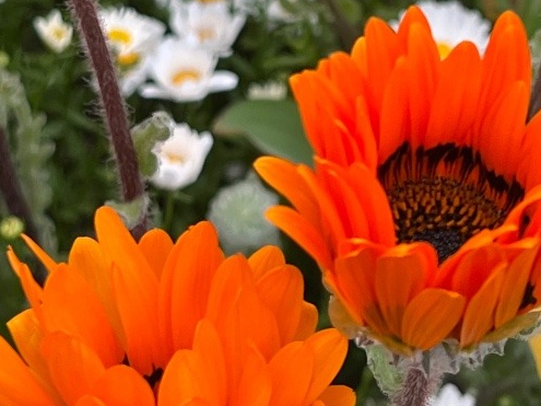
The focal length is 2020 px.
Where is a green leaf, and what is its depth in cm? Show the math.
Position in the image: (268, 127)
Edge pixels: (224, 111), (310, 148)
Apparent span = √((310 - 224)² + (148 - 111)²) = 94 px
Physical span ≈ 2.4 cm
Depth = focal length × physical span / apparent span = 2020 × 2.4 / 94 = 51.6 cm
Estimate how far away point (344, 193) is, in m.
0.332
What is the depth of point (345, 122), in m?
0.347
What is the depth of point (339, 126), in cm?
34.0
